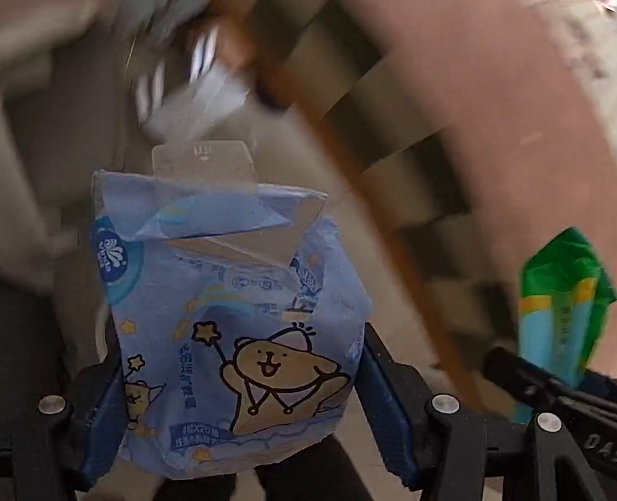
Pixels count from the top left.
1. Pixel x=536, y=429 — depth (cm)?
7.2 centimetres, roughly.
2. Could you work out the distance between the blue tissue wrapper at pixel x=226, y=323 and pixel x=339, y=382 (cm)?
roughly 3.9 centimetres
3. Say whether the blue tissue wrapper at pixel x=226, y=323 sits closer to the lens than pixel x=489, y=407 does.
yes
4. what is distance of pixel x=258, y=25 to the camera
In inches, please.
About 15.3 inches.
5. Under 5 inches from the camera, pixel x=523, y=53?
no
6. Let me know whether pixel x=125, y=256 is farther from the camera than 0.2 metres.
no
